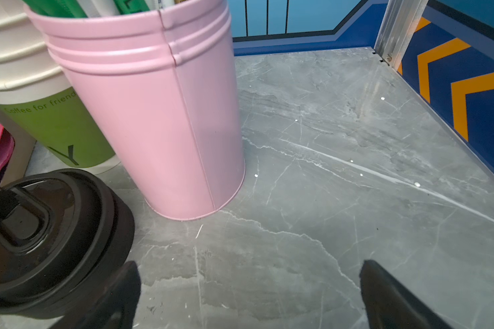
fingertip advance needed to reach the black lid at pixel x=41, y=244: 3.8 cm
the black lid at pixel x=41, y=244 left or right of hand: left
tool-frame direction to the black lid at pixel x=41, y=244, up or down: down
